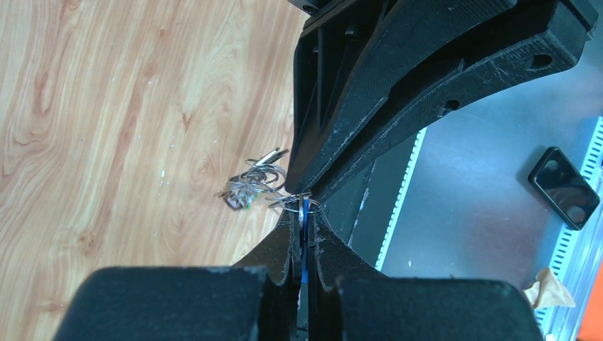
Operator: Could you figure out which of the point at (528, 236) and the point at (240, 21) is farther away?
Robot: The point at (528, 236) is farther.
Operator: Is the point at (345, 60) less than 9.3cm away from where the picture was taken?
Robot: Nope.
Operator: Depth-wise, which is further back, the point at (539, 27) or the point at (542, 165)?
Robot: The point at (542, 165) is the more distant one.
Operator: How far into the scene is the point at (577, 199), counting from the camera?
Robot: Maybe 55.1cm.
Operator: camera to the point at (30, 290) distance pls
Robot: That's 37.2cm.
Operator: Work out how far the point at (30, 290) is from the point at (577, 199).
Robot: I'd say 85.2cm.
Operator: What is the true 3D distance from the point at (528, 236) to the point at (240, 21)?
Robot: Looks like 59.7cm.
